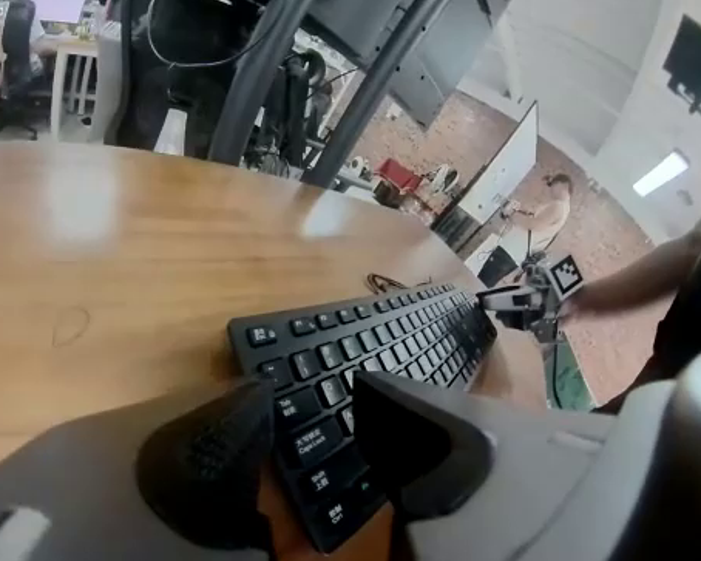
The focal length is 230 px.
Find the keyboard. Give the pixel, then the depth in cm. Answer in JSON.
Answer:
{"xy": [372, 345], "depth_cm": 16.4}

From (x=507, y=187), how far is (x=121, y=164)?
8.103 ft

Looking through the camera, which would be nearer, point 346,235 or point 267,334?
point 267,334

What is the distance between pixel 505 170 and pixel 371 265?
5.989 feet

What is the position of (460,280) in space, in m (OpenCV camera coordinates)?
(0.276, 0.002, 0.564)

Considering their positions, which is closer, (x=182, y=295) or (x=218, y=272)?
(x=182, y=295)

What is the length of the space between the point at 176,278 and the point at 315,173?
362mm

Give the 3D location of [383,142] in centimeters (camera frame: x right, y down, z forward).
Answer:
(67.5, -257.4, 398.4)

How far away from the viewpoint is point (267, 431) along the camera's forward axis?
90 millimetres

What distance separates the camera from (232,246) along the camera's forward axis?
7.70 inches

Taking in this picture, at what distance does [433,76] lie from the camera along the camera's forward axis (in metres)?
0.509

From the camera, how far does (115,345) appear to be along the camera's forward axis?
0.292 feet

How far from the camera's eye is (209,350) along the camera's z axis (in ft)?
0.414

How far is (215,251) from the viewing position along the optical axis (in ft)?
0.588

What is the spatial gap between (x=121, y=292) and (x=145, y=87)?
81.6 centimetres

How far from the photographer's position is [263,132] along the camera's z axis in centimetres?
161.2

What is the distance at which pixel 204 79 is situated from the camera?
1.597 ft

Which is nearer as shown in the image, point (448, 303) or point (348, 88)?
point (448, 303)
